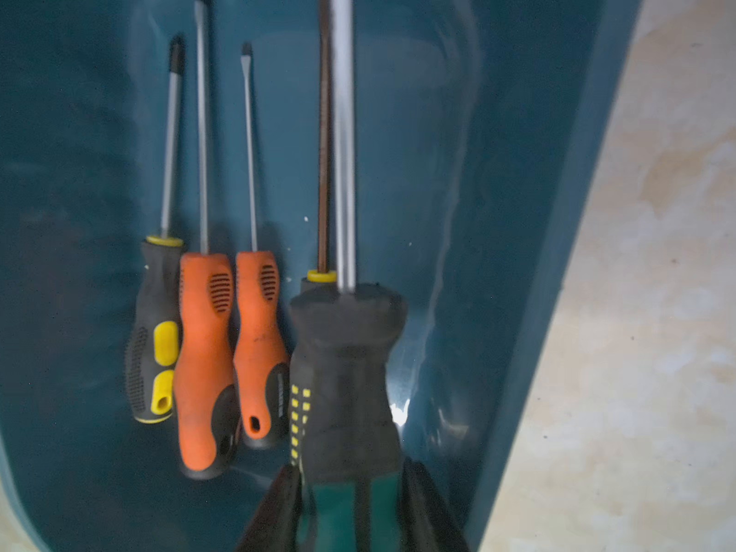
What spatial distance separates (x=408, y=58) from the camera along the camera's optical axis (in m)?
0.115

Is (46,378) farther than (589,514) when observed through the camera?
No

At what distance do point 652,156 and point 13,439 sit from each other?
9.68 inches

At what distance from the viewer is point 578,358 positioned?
0.134 metres

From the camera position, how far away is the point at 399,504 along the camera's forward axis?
73 mm

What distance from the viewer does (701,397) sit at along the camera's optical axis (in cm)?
13.0

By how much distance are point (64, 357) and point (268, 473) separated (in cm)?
10.8

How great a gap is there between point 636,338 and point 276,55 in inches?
6.96

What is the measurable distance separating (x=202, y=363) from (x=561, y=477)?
0.173 m

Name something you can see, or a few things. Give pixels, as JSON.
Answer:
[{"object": "black-and-green-handled screwdriver", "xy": [347, 373]}]

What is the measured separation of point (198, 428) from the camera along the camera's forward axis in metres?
0.131

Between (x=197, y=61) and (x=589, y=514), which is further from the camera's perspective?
(x=589, y=514)

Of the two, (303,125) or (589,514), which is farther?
(589,514)

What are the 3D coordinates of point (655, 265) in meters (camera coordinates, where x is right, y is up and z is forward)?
(0.108, 0.003, 0.123)

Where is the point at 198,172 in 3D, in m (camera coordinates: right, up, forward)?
(-0.075, 0.042, 0.135)

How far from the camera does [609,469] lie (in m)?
0.141

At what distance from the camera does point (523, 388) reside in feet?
0.227

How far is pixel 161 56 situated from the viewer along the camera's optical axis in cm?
12.6
